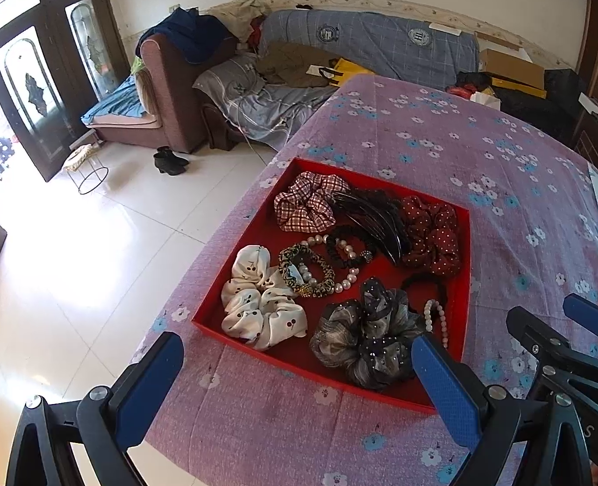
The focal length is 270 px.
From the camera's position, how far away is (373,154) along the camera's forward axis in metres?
0.41

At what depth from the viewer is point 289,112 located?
128.6 cm

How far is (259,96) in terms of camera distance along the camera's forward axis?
136.5 centimetres

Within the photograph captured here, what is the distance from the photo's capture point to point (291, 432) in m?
0.19

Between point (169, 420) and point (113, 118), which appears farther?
point (113, 118)

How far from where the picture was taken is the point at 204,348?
237 mm

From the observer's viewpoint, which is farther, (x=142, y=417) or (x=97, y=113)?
(x=97, y=113)

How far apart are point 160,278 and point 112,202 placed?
2.937 ft

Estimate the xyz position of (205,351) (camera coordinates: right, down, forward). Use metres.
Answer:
(-0.089, 0.103, 0.235)

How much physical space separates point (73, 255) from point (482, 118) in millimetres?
2152

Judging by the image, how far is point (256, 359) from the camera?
0.23m

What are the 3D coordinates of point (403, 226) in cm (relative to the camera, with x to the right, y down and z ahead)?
(10.9, -1.8, 27.0)

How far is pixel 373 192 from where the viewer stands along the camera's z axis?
0.941ft

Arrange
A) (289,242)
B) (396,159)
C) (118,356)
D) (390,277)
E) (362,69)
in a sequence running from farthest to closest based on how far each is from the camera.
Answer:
(362,69) → (118,356) → (396,159) → (289,242) → (390,277)

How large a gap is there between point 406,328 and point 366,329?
1.61 inches

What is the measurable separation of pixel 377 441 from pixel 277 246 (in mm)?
222

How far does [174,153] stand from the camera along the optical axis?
71.26 inches

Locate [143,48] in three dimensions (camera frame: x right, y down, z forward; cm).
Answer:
(-91.2, -116.6, 110.2)

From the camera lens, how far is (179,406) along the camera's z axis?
0.657 feet

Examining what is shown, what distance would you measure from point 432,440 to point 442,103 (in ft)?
2.24

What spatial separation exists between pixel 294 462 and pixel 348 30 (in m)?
1.90

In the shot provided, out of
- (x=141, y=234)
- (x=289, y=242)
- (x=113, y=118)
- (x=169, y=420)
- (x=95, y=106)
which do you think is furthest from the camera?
(x=95, y=106)

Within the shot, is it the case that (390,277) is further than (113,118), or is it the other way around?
(113,118)
